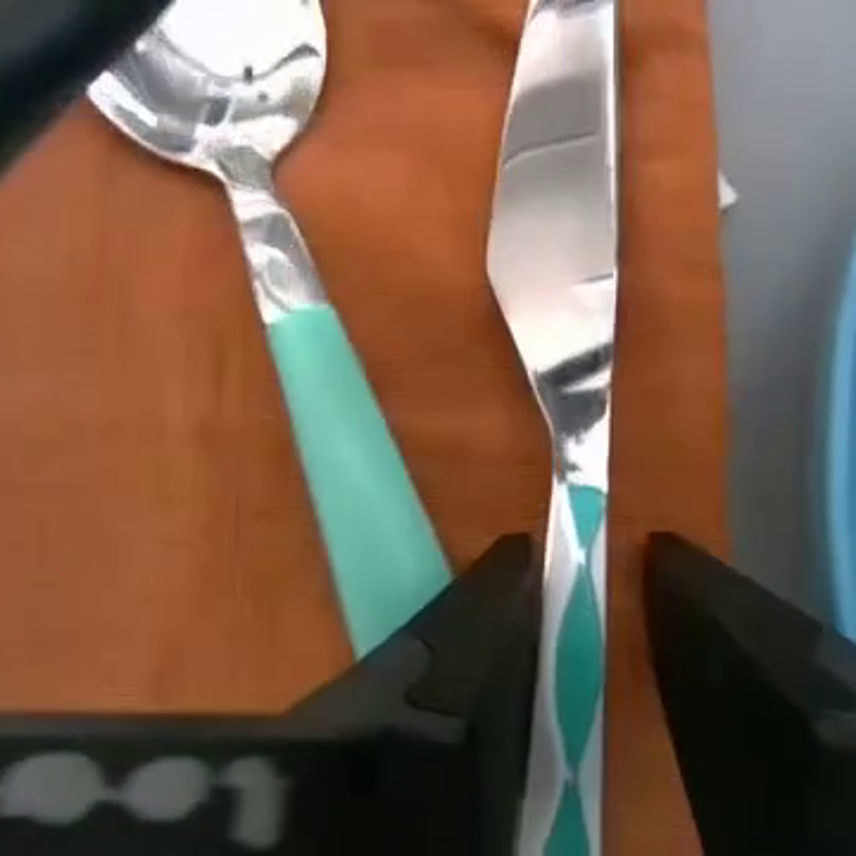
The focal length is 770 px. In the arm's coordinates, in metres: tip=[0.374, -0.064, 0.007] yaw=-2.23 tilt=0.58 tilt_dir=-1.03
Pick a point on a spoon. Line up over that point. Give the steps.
Spoon: at (272, 215)
Spot straight below the gripper: (564, 572)
Offset right in the picture ≈ -0.047 m
Offset up in the picture ≈ 0.053 m
Picture right, in the arm's axes = (cos(yaw), sin(yaw)) = (cos(-2.23), sin(-2.23)) = (-0.612, -0.790)
Picture up, in the arm's axes = (-sin(yaw), cos(yaw)) = (0.790, -0.612)
Move = offset right × picture right + offset up × picture up = -0.047 × (-0.612, -0.790) + 0.053 × (0.790, -0.612) = (0.071, 0.005) m
Target = tip + move = (0.374, -0.064) + (0.071, 0.005) = (0.445, -0.059) m
Length of the move = √(0.071² + 0.005²) = 0.071 m
Lined up already (within 0.02 m)? 0.071 ≥ 0.02, so no
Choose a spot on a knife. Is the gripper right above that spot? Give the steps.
Knife: at (562, 284)
Spot straight below the gripper: (564, 572)
Offset right in the picture ≈ -0.006 m
Offset up in the picture ≈ 0.041 m
Picture right, in the arm's axes = (cos(yaw), sin(yaw)) = (cos(-2.23), sin(-2.23)) = (-0.612, -0.790)
Picture up, in the arm's axes = (-sin(yaw), cos(yaw)) = (0.790, -0.612)
Move = offset right × picture right + offset up × picture up = -0.006 × (-0.612, -0.790) + 0.041 × (0.790, -0.612) = (0.036, -0.020) m
Target = tip + move = (0.374, -0.064) + (0.036, -0.020) = (0.410, -0.084) m
Length of the move = √(0.036² + (-0.020)²) = 0.041 m
Lined up (within 0.02 m)? 0.041 ≥ 0.02, so no
